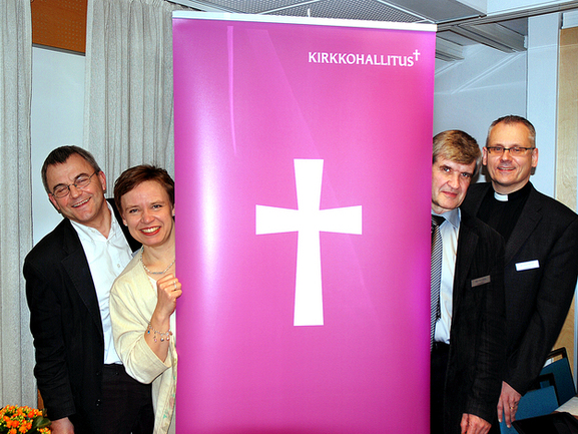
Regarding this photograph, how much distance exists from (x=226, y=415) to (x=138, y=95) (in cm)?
184

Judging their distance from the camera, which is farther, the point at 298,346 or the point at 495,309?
the point at 495,309

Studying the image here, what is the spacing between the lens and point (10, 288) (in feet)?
7.51

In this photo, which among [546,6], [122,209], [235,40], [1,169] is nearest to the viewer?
[235,40]

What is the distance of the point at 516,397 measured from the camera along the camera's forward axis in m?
2.26

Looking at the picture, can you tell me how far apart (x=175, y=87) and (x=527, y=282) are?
1764 mm

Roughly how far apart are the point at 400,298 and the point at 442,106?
3.10m

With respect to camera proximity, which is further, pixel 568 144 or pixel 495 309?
pixel 568 144

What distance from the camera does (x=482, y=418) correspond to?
1916 mm

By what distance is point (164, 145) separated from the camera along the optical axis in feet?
9.49

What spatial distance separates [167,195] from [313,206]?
571 mm

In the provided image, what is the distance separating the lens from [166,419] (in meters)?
1.72

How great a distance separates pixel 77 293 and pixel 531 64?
8.60 feet

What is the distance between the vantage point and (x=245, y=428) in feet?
4.97

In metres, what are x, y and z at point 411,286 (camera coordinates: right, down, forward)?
(0.38, 0.21, 1.58)

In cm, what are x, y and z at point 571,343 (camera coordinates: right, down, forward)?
(157, 70, 284)

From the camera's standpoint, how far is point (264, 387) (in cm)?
151

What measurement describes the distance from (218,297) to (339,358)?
1.35 ft

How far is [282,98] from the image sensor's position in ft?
4.90

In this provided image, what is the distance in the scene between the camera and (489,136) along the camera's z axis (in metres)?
2.43

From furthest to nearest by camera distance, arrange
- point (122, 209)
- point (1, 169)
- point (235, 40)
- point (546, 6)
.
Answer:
point (546, 6) → point (1, 169) → point (122, 209) → point (235, 40)

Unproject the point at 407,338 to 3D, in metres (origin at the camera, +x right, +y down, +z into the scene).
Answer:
(0.37, 0.38, 1.58)

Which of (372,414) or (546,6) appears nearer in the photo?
(372,414)
